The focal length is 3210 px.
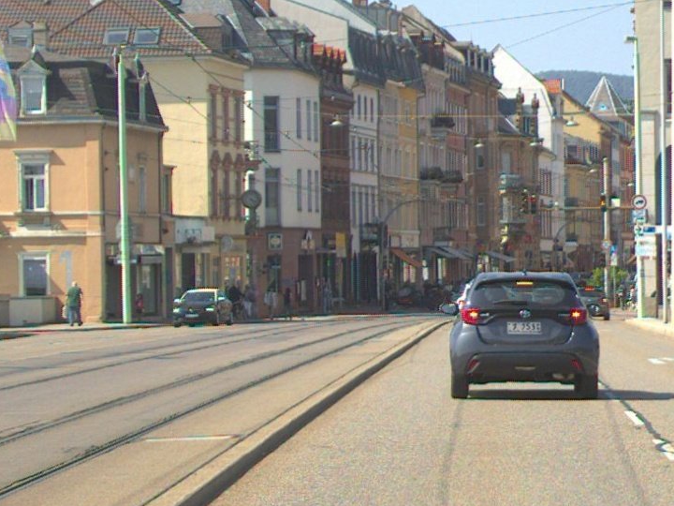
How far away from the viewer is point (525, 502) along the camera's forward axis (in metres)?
20.2

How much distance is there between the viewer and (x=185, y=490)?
19946mm

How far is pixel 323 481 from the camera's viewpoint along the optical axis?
2214cm

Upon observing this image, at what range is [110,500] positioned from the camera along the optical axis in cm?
1911

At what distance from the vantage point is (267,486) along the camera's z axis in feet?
69.6

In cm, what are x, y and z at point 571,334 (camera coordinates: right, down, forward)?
(266, 92, 3630)

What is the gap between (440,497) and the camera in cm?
2060

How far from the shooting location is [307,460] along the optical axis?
957 inches

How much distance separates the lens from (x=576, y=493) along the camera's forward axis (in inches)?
832

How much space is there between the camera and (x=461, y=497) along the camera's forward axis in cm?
2063
